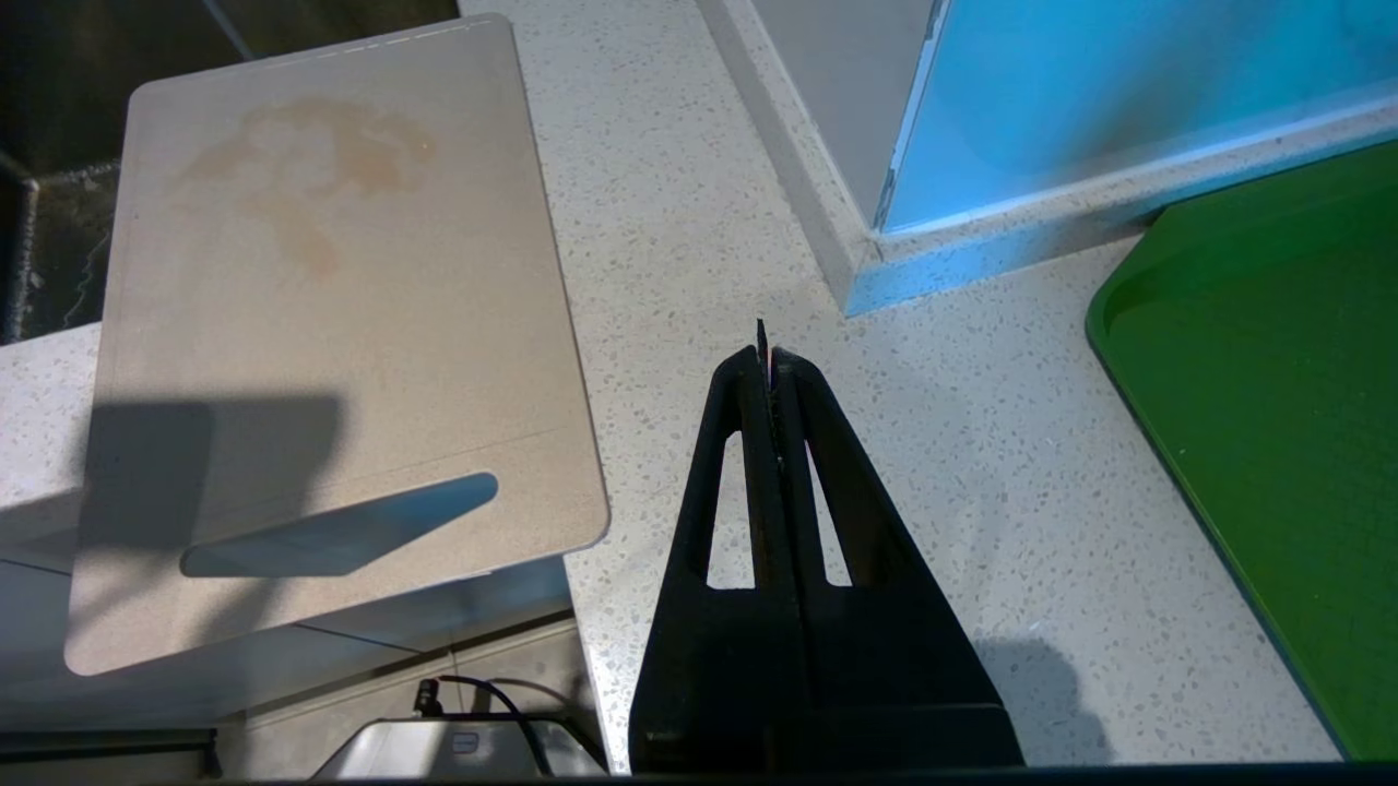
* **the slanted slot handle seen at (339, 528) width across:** 32 mm.
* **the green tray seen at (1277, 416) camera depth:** 346 mm.
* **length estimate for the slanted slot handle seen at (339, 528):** 134 mm.
